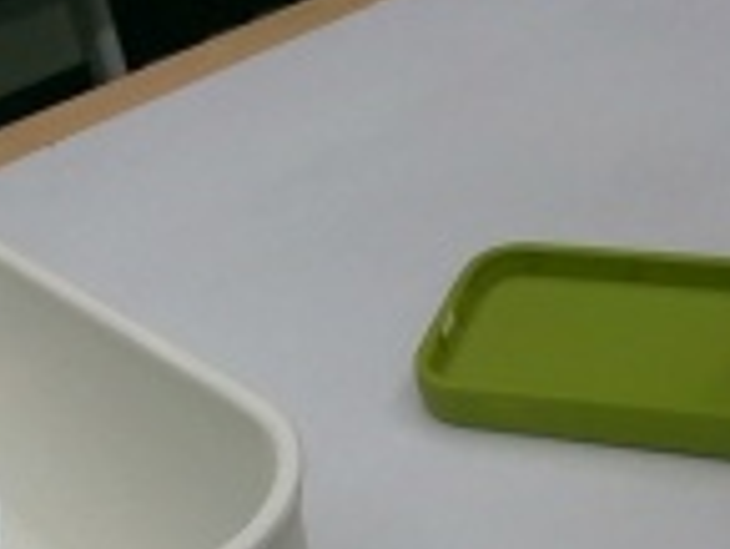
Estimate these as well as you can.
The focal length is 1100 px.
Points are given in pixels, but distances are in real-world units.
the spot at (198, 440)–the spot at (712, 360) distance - 7.0 in
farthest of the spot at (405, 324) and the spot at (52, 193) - The spot at (52, 193)
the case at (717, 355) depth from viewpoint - 11.5 in
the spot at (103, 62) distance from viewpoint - 77.0 in
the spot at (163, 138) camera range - 19.4 in
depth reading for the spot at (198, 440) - 6.2 in
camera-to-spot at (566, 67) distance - 19.8 in
